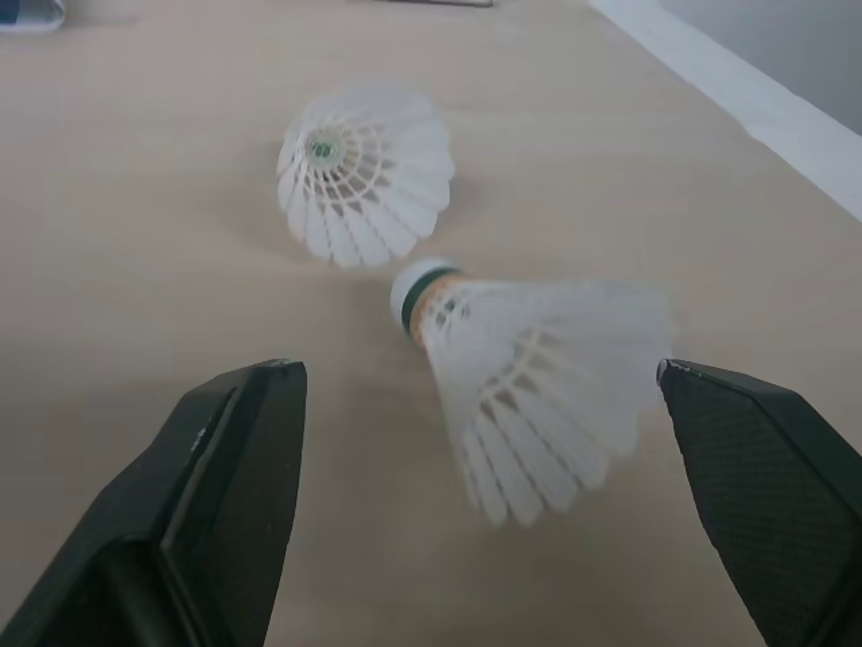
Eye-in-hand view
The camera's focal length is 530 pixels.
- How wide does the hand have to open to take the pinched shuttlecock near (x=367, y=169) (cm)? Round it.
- About 6 centimetres
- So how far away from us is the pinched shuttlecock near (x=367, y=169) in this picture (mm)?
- About 180 millimetres
